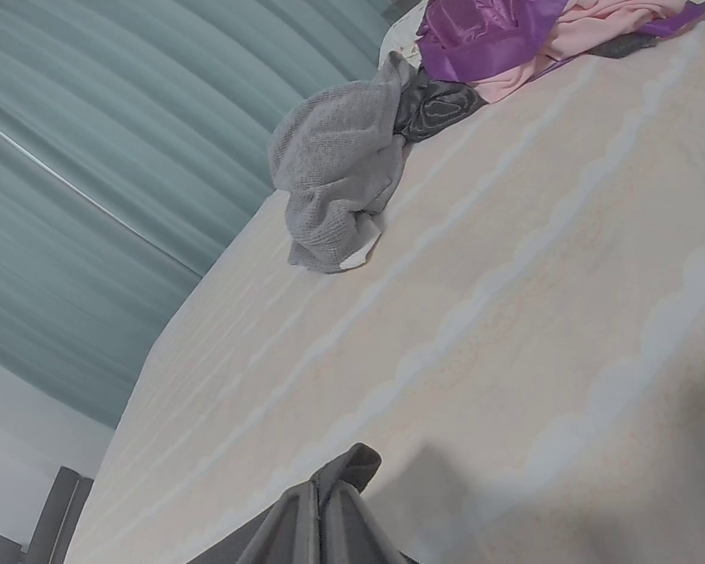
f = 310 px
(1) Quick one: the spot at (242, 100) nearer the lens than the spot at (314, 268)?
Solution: No.
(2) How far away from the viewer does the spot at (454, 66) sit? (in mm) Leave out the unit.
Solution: 286
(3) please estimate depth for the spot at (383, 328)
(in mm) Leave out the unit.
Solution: 191
